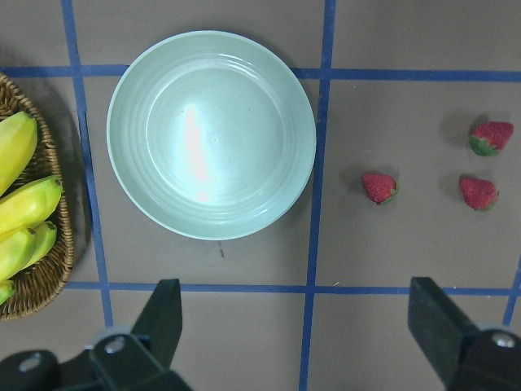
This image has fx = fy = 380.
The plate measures 20 cm across.
